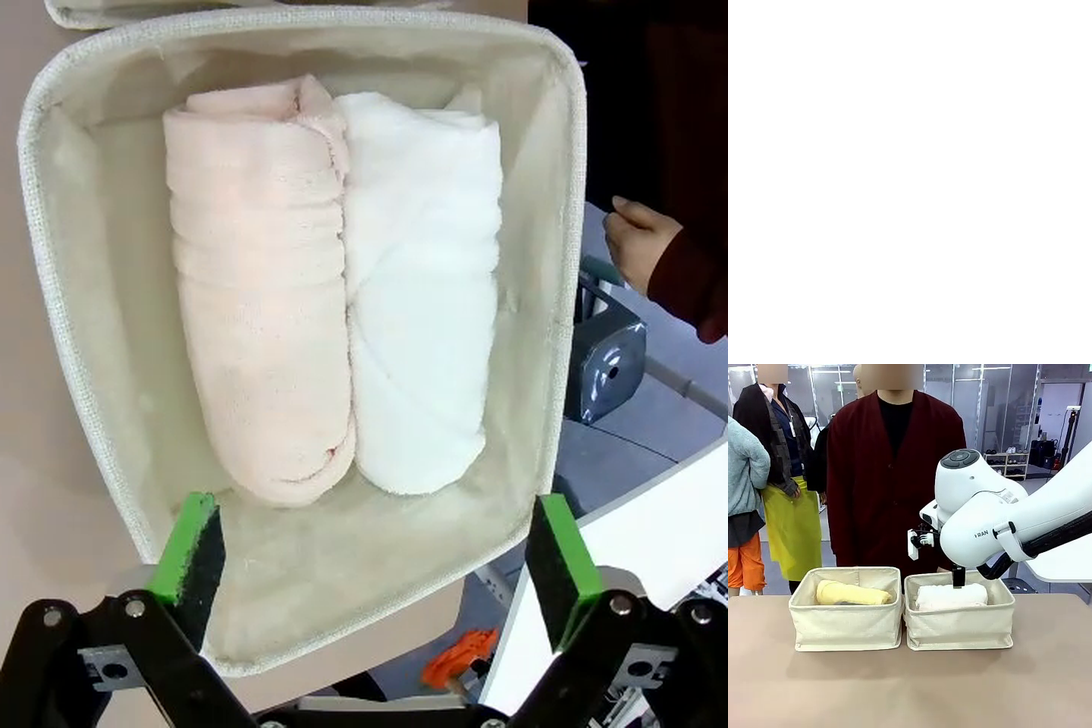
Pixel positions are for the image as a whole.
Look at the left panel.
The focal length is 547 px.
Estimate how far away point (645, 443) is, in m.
1.77
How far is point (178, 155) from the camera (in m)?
0.20
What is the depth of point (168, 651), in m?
0.08
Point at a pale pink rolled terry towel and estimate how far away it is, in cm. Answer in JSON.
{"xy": [260, 290], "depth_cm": 22.0}
